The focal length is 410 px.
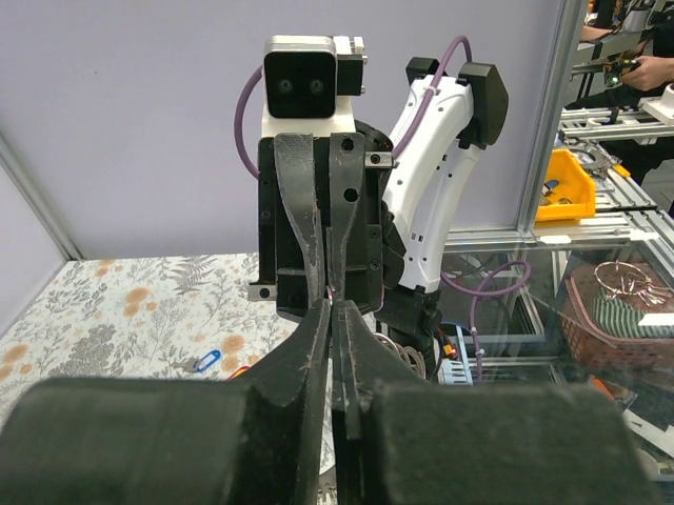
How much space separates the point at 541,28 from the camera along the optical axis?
62.3 cm

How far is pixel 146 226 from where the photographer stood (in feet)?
3.00

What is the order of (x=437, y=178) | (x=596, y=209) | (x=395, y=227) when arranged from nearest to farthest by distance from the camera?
(x=395, y=227), (x=437, y=178), (x=596, y=209)

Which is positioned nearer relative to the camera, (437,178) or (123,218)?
(437,178)

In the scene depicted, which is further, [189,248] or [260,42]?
[189,248]

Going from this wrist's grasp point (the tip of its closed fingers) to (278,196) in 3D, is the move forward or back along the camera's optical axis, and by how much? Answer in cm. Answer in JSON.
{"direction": "forward", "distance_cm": 8.0}

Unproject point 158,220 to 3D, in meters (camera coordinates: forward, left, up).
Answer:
(0.903, 0.401, 0.083)

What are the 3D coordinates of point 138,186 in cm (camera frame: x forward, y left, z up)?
(85.1, 42.1, 14.9)

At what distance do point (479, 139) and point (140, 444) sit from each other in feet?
1.67

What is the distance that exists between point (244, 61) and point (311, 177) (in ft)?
1.87

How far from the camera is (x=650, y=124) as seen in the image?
1.11m

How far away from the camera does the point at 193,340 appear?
2.327ft

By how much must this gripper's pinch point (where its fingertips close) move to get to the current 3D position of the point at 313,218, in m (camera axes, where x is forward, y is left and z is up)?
(0.047, 0.009, 0.038)

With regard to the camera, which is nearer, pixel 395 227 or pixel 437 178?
pixel 395 227

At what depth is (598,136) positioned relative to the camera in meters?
1.12

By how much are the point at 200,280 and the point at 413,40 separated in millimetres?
589

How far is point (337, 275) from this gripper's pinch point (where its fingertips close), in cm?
2.4

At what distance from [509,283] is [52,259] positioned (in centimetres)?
98.0

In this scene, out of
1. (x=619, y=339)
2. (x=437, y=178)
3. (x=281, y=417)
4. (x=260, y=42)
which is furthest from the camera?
(x=260, y=42)

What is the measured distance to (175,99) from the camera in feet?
2.40

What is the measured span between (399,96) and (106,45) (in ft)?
1.65

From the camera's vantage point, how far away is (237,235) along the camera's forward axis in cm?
91.6

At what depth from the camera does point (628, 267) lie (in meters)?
0.72

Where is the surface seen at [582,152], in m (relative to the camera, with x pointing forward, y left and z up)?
(1.043, -0.626, 0.273)

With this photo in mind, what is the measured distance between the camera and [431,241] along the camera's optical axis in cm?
51.7

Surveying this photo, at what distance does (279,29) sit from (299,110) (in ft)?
1.63

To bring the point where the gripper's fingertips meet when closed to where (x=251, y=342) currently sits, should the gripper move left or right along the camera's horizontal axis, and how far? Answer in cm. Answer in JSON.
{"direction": "left", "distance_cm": 14.6}
